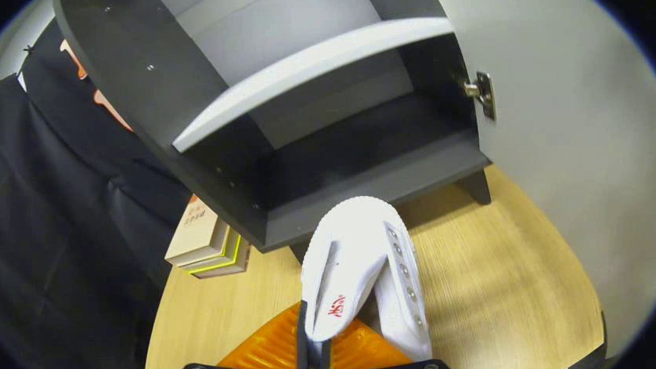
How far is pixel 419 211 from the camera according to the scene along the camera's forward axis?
1.459 feet

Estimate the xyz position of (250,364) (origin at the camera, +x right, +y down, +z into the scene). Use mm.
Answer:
(-28, 75, 68)

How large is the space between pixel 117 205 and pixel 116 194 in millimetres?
48

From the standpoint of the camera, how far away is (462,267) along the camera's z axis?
328mm

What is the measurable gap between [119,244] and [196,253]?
52.1 cm

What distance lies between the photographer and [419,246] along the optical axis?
0.395 meters

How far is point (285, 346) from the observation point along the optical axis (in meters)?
0.084

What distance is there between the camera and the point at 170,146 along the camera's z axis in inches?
10.18

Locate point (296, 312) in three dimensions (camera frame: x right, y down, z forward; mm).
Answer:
(-15, 74, 113)

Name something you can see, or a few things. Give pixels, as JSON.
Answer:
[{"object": "white shoe", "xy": [366, 261]}, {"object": "open cabinet", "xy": [120, 56]}, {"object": "door", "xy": [558, 119]}, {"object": "wooden table", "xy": [495, 299]}]

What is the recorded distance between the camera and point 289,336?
9.3cm

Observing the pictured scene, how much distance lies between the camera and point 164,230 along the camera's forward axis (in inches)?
33.40

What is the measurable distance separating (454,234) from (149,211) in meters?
0.998

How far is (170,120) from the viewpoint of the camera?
27.4 centimetres

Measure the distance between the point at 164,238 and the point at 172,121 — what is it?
2.598ft
